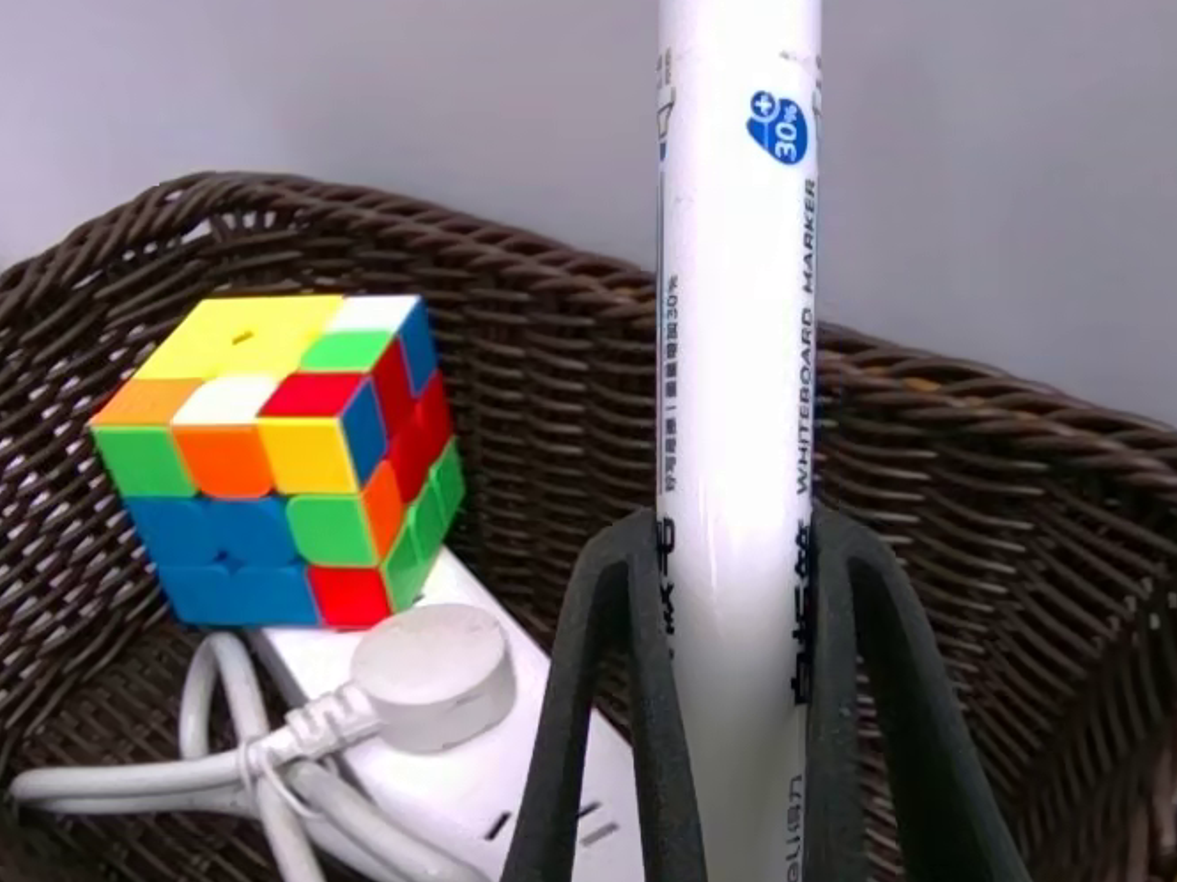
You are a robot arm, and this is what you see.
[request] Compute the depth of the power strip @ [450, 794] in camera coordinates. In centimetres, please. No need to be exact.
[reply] approximately 22 cm
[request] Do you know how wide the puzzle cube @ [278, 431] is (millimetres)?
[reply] approximately 79 mm
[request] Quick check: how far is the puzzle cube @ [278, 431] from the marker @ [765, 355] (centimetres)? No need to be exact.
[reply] approximately 14 cm
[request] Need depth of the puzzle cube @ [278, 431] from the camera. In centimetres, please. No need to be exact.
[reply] approximately 23 cm
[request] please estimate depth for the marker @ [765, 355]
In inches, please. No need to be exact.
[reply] approximately 4 in
